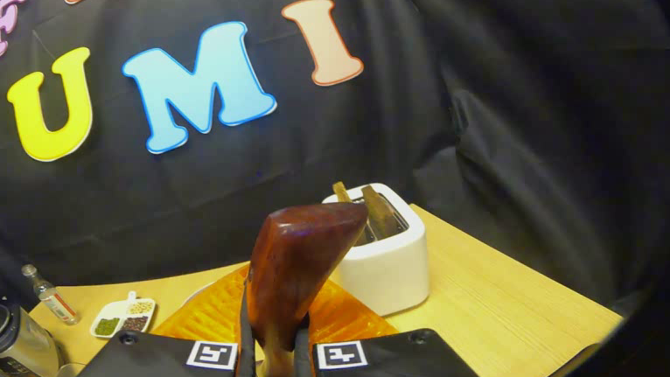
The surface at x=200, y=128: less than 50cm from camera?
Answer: no
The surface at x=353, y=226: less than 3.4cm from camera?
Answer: no
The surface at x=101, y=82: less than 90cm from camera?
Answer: yes
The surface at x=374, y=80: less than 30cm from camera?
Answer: no
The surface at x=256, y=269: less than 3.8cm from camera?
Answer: no
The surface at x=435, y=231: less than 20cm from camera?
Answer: no
